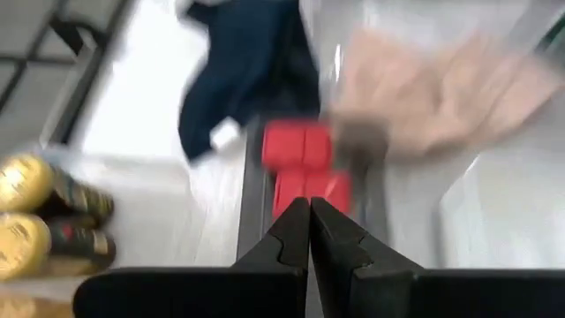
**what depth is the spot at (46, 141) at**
0.384 m

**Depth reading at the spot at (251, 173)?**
0.352 m

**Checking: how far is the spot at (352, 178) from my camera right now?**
0.339 m

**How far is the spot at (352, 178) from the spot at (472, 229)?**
0.139 m

